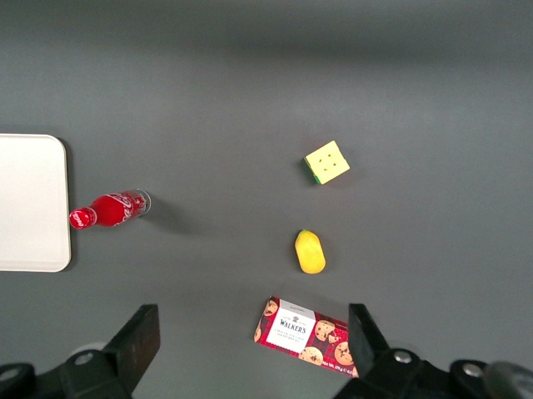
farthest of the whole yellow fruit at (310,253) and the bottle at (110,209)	The whole yellow fruit
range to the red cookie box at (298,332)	0.608 m
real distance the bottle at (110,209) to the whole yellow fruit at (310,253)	0.342 m
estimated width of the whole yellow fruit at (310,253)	0.046 m
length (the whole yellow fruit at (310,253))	0.082 m
